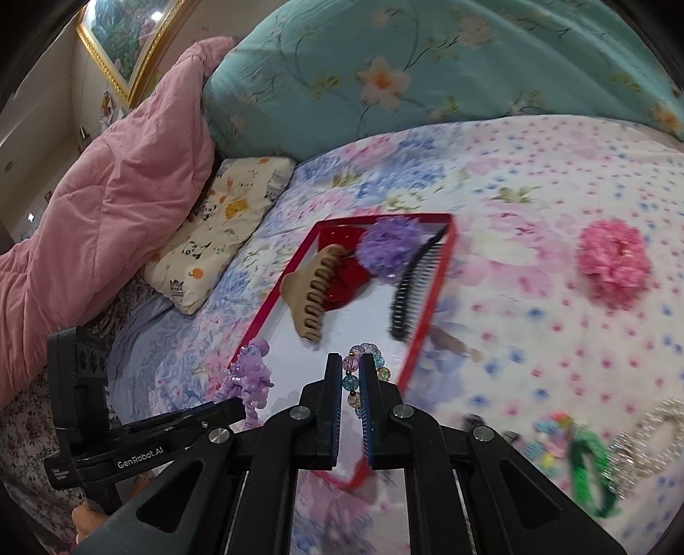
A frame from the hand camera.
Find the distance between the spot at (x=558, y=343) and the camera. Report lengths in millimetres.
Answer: 166 mm
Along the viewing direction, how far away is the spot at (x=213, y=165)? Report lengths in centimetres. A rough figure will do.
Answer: 64 cm
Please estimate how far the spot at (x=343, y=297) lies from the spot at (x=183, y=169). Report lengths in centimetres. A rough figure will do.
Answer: 54 cm
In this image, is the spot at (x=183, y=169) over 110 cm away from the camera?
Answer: no
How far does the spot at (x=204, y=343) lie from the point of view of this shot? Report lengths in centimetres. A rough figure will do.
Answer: 41 cm
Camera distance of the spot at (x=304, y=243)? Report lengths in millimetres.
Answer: 378 mm
